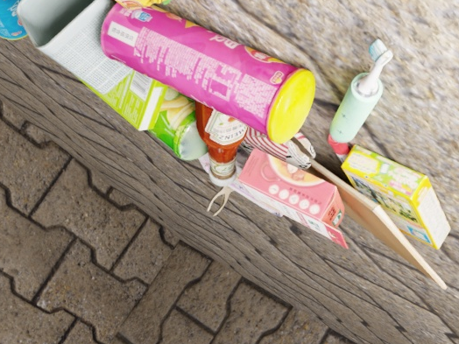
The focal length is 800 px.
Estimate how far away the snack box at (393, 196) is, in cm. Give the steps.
Edge pixels: (352, 147), (447, 234)
Real size parallel to the image plane ≈ 13.8 cm
Size in pixels = √((447 − 352)² + (234 − 147)²) = 129 px
Distance = focal length × real size / size in pixels = 800 × 13.8 / 129 = 85.6 cm
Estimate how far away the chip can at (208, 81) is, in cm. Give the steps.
Edge pixels: (100, 27), (309, 112)
Real size parallel to the image plane ≈ 21.5 cm
Size in pixels = √((309 − 100)² + (112 − 27)²) = 226 px
Distance = focal length × real size / size in pixels = 800 × 21.5 / 226 = 76.1 cm
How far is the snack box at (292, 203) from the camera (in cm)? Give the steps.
Edge pixels: (242, 168), (343, 218)
Real size parallel to the image plane ≈ 12.7 cm
Size in pixels = √((343 − 242)² + (218 − 168)²) = 113 px
Distance = focal length × real size / size in pixels = 800 × 12.7 / 113 = 89.9 cm
